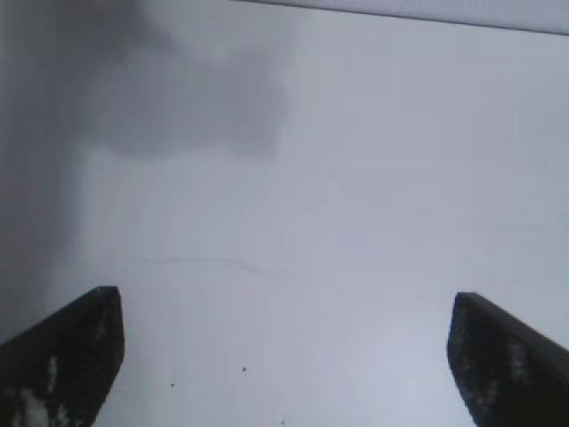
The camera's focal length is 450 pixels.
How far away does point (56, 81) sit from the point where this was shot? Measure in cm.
about 31 cm

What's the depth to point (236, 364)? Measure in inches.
about 12 in

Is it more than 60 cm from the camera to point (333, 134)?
no

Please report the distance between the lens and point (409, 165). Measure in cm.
about 31 cm

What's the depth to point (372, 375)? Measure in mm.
about 305 mm

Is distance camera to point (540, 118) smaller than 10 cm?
no

